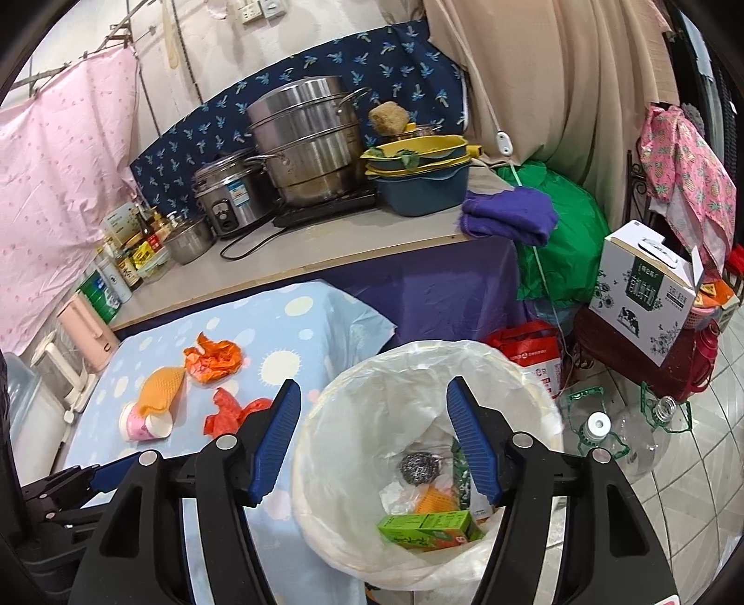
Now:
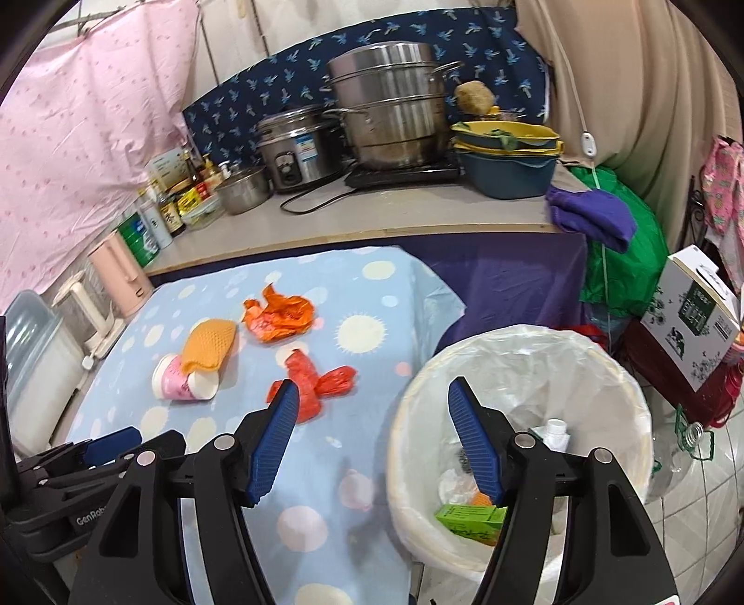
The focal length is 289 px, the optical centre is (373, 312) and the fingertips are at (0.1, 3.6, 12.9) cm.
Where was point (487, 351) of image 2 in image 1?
[383, 371]
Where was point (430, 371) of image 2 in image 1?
[328, 395]
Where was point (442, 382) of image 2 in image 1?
[345, 404]
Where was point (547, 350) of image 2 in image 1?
[445, 362]
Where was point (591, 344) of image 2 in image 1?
[488, 350]
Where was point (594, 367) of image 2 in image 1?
[495, 373]
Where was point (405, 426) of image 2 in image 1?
[306, 446]
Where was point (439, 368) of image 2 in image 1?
[336, 392]
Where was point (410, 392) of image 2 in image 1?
[310, 415]
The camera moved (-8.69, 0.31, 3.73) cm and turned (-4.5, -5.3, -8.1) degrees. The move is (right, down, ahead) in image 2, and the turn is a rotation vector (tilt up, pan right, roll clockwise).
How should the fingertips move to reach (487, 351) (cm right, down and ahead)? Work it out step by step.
Match in image 1: (383, 371)
Lens distortion: too large to triangulate
Depth ≈ 28.8 cm
Right of the camera ≈ 12.0 cm
Down from the camera ≈ 4.0 cm
Offset = (right, down, depth) - fingertips = (12.0, 4.0, 28.8) - (0.1, 3.6, 12.9) = (11.9, 0.4, 15.9) cm
If I closed now, would that point be between the fingertips? no
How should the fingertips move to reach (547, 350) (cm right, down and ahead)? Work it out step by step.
Match in image 1: (445, 362)
Lens distortion: too large to triangulate
Depth ≈ 27.2 cm
Right of the camera ≈ 18.9 cm
Down from the camera ≈ 4.1 cm
Offset = (right, down, depth) - fingertips = (18.9, 4.1, 27.2) - (0.1, 3.6, 12.9) = (18.8, 0.5, 14.3) cm
If I closed now, would that point be between the fingertips? no
